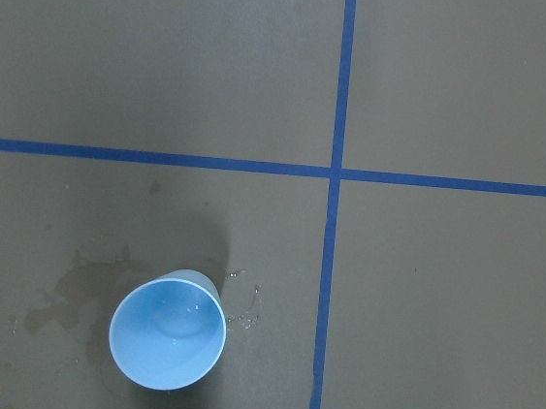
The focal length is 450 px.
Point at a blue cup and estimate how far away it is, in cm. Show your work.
Location: (169, 325)
Opposite edges: (147, 283), (190, 383)
Apparent span = sqrt((190 - 147)**2 + (383 - 283)**2) = 109 px
Physical span ~ 8.8 cm
Depth = focal length * physical span / apparent span = 450 * 8.8 / 109 = 36.3 cm
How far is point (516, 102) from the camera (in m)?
0.45
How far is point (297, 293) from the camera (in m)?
0.41
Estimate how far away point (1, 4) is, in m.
0.37
